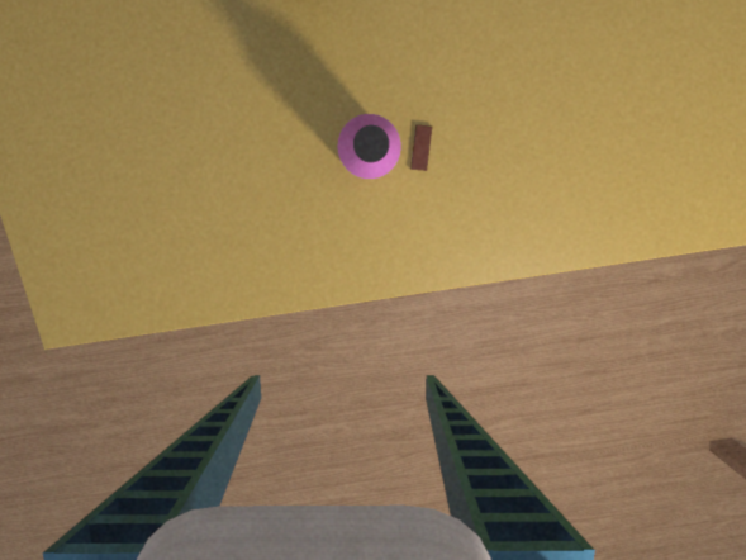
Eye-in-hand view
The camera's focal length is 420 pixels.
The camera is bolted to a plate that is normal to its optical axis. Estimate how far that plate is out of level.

15°.

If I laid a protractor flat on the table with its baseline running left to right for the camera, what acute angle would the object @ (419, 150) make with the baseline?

84°.

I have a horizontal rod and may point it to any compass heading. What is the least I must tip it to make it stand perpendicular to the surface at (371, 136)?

90°.

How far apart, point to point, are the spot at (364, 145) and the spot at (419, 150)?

16.4cm.

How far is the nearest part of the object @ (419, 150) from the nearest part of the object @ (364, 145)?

2.5cm.

